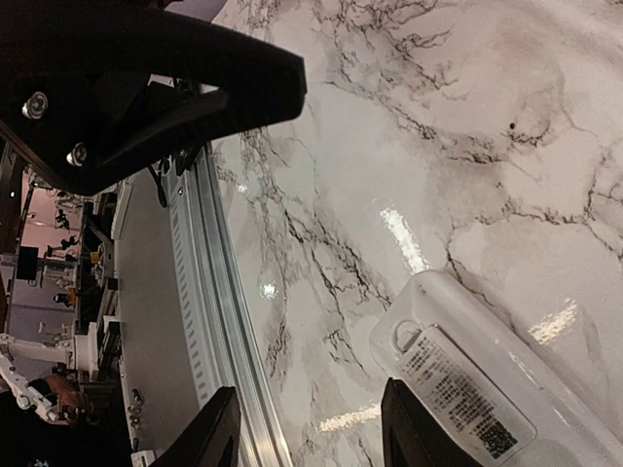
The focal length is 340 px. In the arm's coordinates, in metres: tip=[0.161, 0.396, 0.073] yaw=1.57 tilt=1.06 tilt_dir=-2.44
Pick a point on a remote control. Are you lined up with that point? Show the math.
Remote control: at (477, 383)
Where the gripper would land if lowered straight down: (392, 378)
Gap right in the image ≈ 0.037 m
Gap up in the image ≈ 0.000 m
Image right, in the arm's axes = (cos(yaw), sin(yaw)) = (cos(1.57), sin(1.57)) = (0.001, 1.000)
Image up, in the arm's axes = (-sin(yaw), cos(yaw)) = (-1.000, 0.001)
Move = gap right × image right + gap up × image up = 0.037 × (0.001, 1.000) + 0.000 × (-1.000, 0.001) = (0.000, 0.037) m
New position = tip + move = (0.161, 0.396) + (0.000, 0.037) = (0.161, 0.433) m
Distance to move = √(0.000² + 0.037²) = 0.037 m
Lined up (within 0.02 m)? 0.037 ≥ 0.02, so no
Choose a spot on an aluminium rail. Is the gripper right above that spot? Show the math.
Aluminium rail: at (204, 293)
Where the gripper would land if lowered straight down: (392, 378)
Gap right in the image ≈ -0.219 m
Gap up in the image ≈ 0.048 m
Image right, in the arm's axes = (cos(yaw), sin(yaw)) = (cos(1.57), sin(1.57)) = (0.001, 1.000)
Image up, in the arm's axes = (-sin(yaw), cos(yaw)) = (-1.000, 0.001)
Move = gap right × image right + gap up × image up = -0.219 × (0.001, 1.000) + 0.048 × (-1.000, 0.001) = (-0.048, -0.219) m
New position = tip + move = (0.161, 0.396) + (-0.048, -0.219) = (0.113, 0.177) m
Distance to move = √((-0.048)² + (-0.219)²) = 0.224 m
Lined up (within 0.02 m)? 0.224 ≥ 0.02, so no
